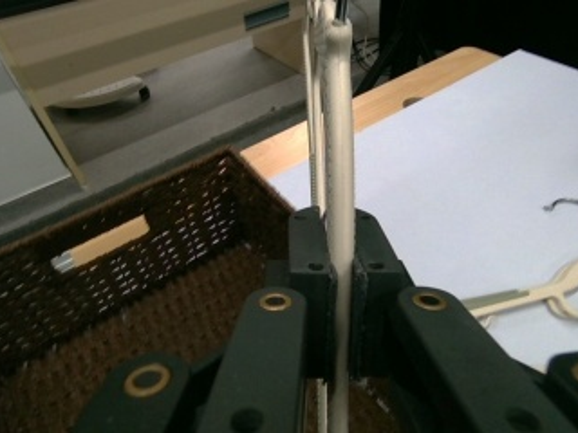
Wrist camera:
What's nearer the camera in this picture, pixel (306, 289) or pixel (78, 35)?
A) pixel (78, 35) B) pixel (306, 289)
B

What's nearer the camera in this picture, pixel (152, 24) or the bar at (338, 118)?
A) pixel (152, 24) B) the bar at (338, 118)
B

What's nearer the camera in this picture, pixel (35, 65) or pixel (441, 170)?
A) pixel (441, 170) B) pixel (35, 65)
A

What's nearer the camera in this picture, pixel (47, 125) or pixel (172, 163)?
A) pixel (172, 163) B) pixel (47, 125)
B

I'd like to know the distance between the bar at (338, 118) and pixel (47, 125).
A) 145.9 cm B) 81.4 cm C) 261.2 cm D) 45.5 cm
A

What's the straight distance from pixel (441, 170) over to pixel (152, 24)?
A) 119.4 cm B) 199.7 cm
A

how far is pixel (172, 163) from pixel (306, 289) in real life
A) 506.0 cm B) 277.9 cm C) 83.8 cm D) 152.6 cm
D

